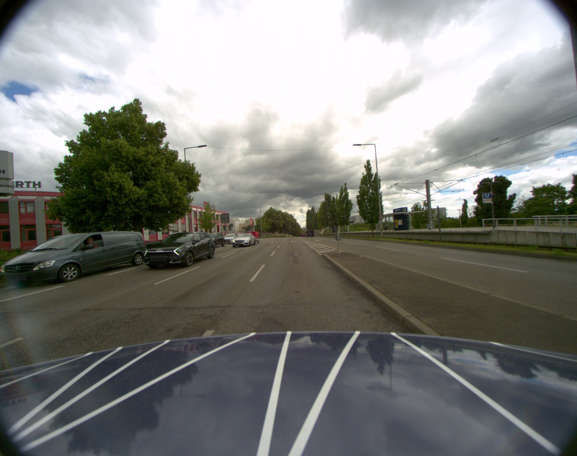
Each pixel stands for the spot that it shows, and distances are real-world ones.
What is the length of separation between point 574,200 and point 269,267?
43.7 meters

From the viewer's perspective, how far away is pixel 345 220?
3707cm

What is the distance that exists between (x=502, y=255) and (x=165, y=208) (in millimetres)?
20757

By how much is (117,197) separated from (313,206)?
221ft

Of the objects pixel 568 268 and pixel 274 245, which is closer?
pixel 568 268

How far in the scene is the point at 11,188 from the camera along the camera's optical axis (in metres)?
15.9

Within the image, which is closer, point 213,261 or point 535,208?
point 213,261

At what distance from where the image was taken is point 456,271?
714 cm

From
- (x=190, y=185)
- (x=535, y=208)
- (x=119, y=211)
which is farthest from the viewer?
(x=535, y=208)

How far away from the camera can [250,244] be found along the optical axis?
21.1 metres

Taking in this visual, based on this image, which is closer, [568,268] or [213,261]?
[568,268]

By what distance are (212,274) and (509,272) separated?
409 inches

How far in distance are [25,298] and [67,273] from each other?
153 centimetres

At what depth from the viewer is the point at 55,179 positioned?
14.9 meters

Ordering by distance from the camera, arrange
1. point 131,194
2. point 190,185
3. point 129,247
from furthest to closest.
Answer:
point 190,185
point 131,194
point 129,247

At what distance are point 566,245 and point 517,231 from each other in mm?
3018

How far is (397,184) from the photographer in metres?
25.7

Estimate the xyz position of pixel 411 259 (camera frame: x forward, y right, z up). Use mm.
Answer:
(9939, 5995, -1432)

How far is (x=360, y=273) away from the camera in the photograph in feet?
21.9

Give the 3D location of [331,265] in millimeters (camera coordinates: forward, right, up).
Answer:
(8652, 1789, -1507)

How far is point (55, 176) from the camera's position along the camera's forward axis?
14504 mm

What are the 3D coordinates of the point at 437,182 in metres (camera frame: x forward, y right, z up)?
(25.74, 18.76, 6.11)

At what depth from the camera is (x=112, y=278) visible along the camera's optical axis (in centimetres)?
792
